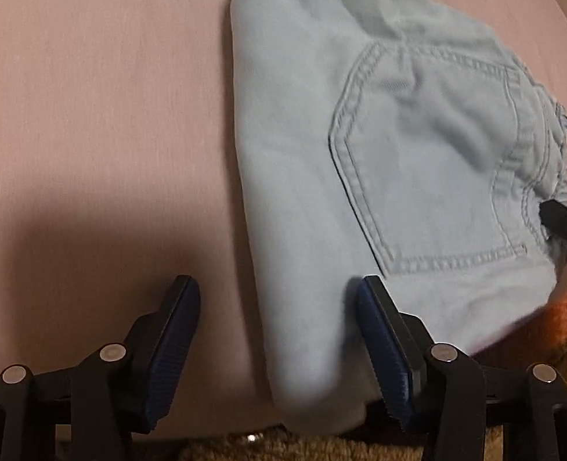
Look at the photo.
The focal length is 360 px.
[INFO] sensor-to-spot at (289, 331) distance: 11.1 centimetres
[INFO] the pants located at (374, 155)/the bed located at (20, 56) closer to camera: the bed
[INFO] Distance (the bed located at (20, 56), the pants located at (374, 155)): 14.2 centimetres
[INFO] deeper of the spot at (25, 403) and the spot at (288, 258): the spot at (288, 258)
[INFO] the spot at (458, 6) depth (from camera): 23.8 centimetres
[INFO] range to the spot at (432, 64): 15.6 centimetres
